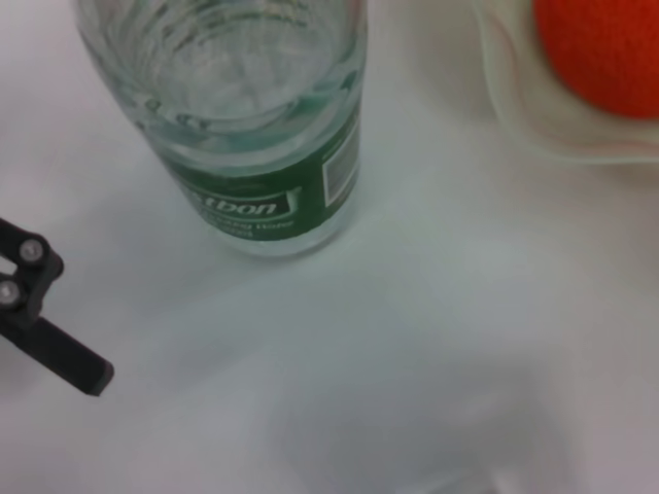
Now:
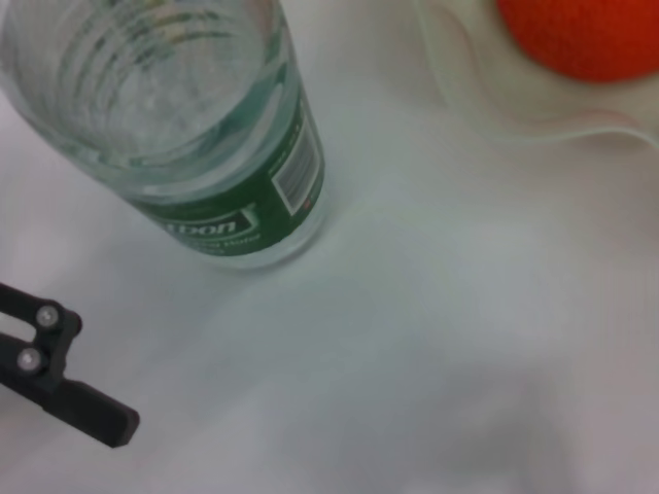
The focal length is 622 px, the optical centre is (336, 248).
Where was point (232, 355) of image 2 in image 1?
[239, 342]
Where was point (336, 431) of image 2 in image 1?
[337, 430]
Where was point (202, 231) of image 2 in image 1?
[240, 209]
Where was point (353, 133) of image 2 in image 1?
[383, 136]
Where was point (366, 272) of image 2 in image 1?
[382, 274]
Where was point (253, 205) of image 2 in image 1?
[299, 189]
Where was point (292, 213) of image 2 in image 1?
[327, 205]
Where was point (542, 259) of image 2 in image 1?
[557, 283]
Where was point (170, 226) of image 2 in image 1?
[209, 200]
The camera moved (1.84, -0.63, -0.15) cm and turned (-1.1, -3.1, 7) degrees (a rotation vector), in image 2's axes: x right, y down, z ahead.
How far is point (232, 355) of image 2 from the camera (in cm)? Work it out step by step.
Same point in image 1: (239, 342)
Lens distortion: small
Without the rotation = (239, 342) rotated by (1.1, 3.1, -7) degrees = (285, 338)
Disparity in x = 285 − 232 = 53 px
Pixels from centre = 285 − 336 = -51 px
Depth = (focal length × move right − pixels from centre × move ahead) ÷ disparity = (622 × 1.84 − (-51) × (-0.15)) ÷ 53 = (1144.48 − 7.65) ÷ 53 = 1136.83 ÷ 53 = 21.4 cm
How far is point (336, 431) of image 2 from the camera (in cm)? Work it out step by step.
Same point in image 1: (337, 430)
Lens distortion: small
Without the rotation = (337, 430) rotated by (1.1, 3.1, -7) degrees = (392, 414)
Disparity in x = 392 − 336 = 56 px
Pixels from centre = 392 − 336 = 56 px
Depth = (focal length × move right − pixels from centre × move ahead) ÷ disparity = (622 × 1.84 − 56 × (-0.15)) ÷ 56 = (1144.48 − (-8.4)) ÷ 56 = 1152.88 ÷ 56 = 20.6 cm
